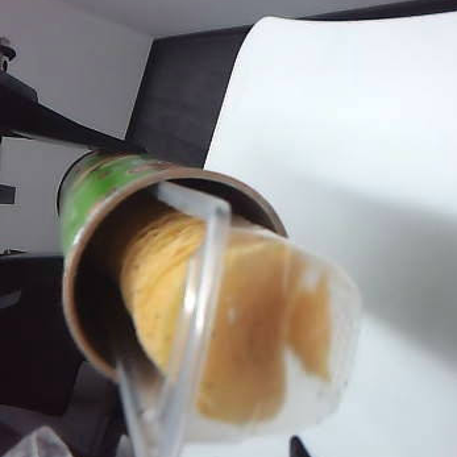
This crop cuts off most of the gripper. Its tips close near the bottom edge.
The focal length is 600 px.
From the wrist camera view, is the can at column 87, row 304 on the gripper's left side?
yes

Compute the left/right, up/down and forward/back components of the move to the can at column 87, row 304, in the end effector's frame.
left 1.8 inches, down 1.5 inches, forward 3.1 inches

